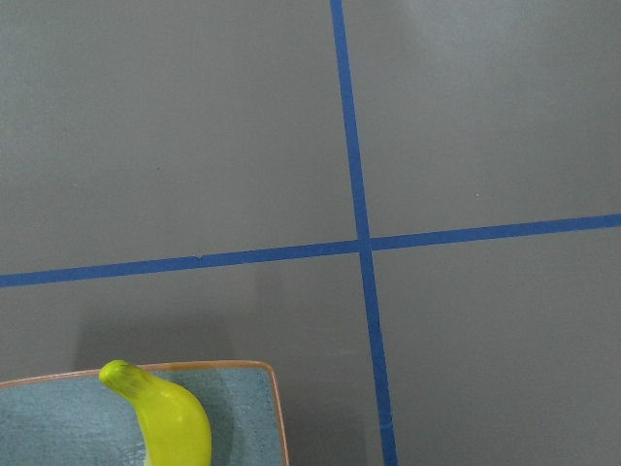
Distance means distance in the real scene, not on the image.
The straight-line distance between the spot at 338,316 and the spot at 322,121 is 16 centimetres.
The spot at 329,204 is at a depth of 37 centimetres.
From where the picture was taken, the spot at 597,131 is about 38 centimetres away.
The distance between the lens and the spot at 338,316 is 36 centimetres.
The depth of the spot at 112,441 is 30 centimetres.
